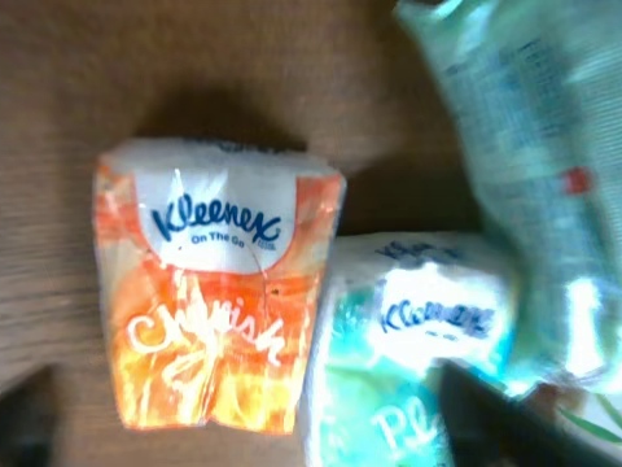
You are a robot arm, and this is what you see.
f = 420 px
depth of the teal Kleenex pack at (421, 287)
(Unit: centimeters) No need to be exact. about 10 cm
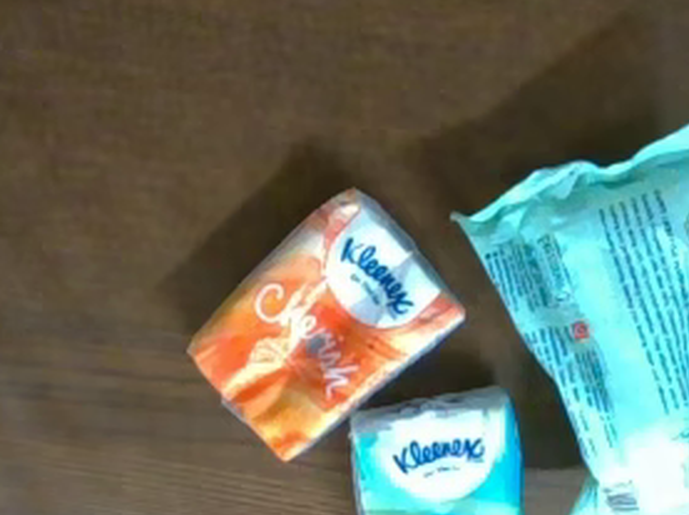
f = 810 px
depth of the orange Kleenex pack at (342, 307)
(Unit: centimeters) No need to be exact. about 25 cm
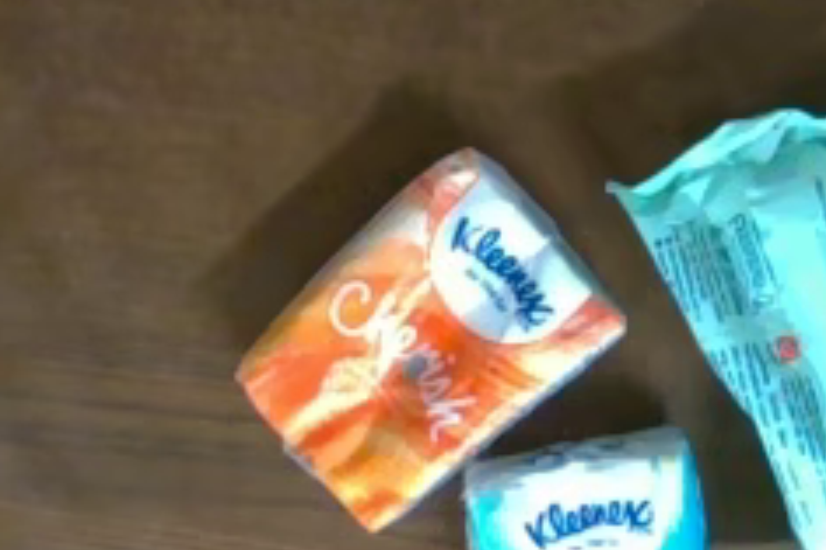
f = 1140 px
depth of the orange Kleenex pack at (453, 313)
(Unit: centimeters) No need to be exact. about 25 cm
